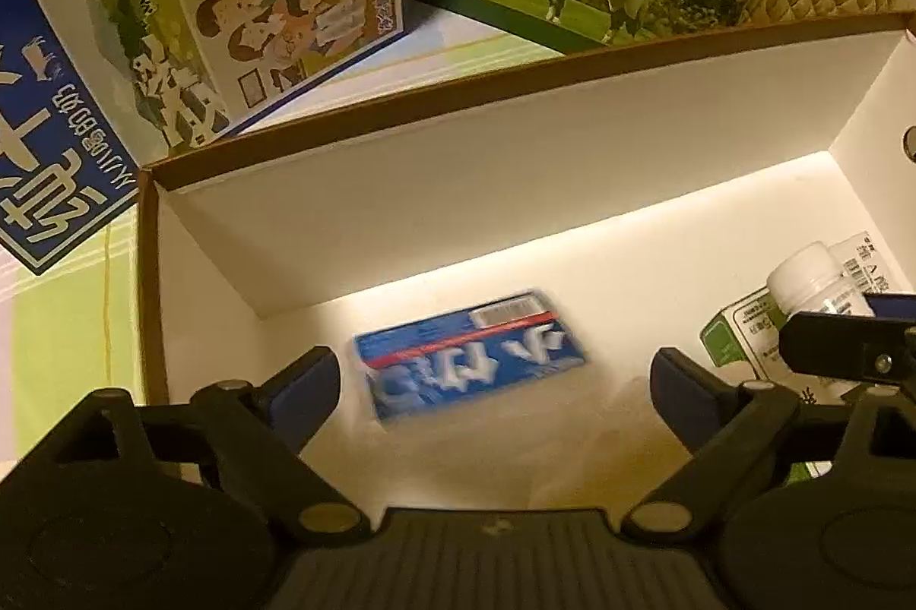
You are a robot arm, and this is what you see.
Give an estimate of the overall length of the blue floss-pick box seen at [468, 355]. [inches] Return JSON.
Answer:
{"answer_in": 3}
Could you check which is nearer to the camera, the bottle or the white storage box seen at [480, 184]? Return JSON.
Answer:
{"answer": "bottle"}
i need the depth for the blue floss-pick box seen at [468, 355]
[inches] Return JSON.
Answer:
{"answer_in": 8}
